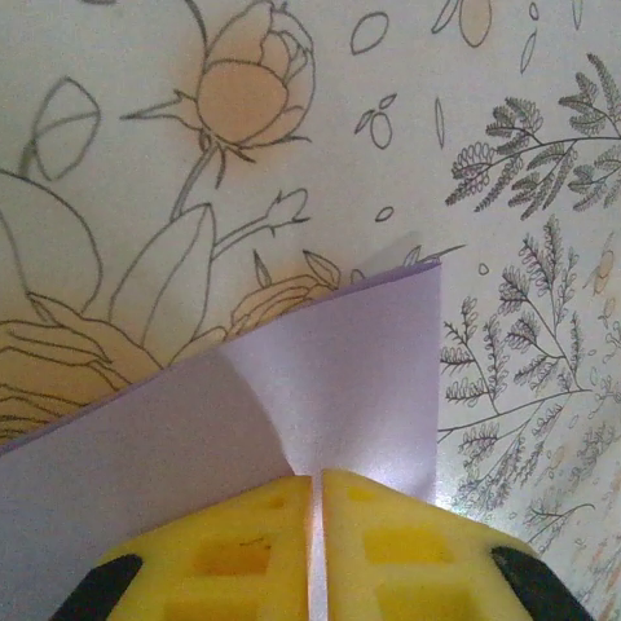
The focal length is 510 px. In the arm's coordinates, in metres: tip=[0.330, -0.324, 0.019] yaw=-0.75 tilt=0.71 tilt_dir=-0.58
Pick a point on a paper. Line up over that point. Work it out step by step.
Paper: pixel (333, 384)
Going straight down, the gripper lands at: (312, 492)
Error right in the picture: about 0.004 m
Error up in the picture: about 0.023 m
Picture right, in the arm's axes = (cos(yaw), sin(yaw)) = (cos(-0.75), sin(-0.75)) = (0.732, -0.682)
Picture up, in the arm's axes = (-sin(yaw), cos(yaw)) = (0.682, 0.732)
Move = error right * picture right + error up * picture up = 0.004 * (0.732, -0.682) + 0.023 * (0.682, 0.732) = (0.019, 0.014) m
Goal = tip + move = (0.330, -0.324) + (0.019, 0.014) = (0.349, -0.310) m
Length of the move = sqrt(0.019^2 + 0.014^2) = 0.024 m
Lined up to begin with (within 0.02 m)? 0.024 >= 0.02, so no
